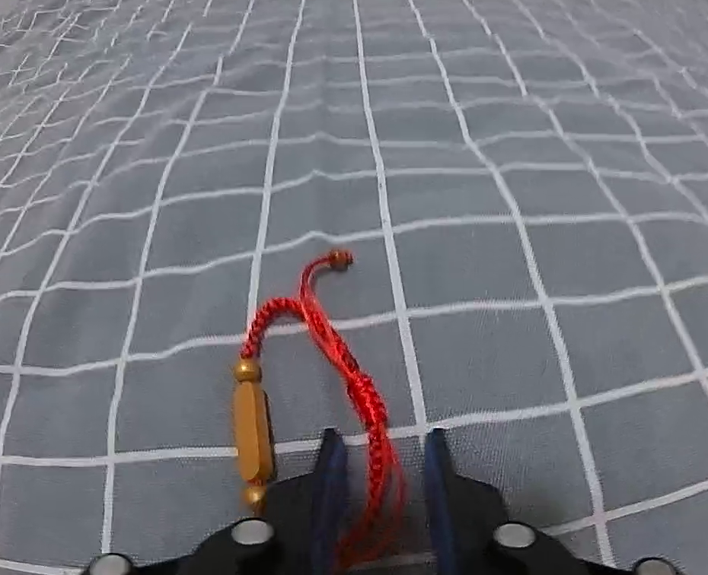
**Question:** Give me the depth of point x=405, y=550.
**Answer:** Point x=405, y=550 sits 10.5 cm from the camera.

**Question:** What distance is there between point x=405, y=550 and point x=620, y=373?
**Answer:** Straight-line distance, point x=405, y=550 to point x=620, y=373: 8.6 cm.

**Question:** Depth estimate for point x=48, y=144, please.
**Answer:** Point x=48, y=144 appears at a camera distance of 26.0 cm.

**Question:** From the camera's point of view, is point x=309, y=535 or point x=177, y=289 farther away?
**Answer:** In this photo, of point x=177, y=289 and point x=309, y=535, the more distant one is point x=177, y=289.

